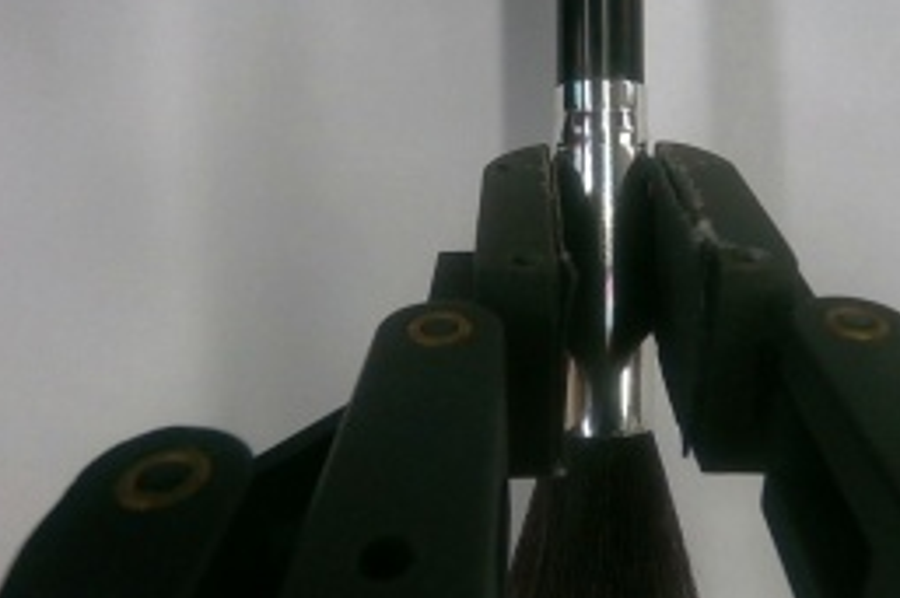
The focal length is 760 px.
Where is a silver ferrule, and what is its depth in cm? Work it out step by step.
Pixel: (597, 134)
Edge pixels: (602, 82), (602, 435)
Span in the image = 435 − 82 = 353 px
Real span ≈ 4.4 cm
Depth = focal length × real span / span in the image = 760 × 4.4 / 353 = 9.5 cm
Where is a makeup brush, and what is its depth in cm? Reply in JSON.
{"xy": [604, 596], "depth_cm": 8.6}
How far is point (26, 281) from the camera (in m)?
0.156
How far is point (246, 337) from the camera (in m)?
0.152
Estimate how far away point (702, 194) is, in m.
0.089
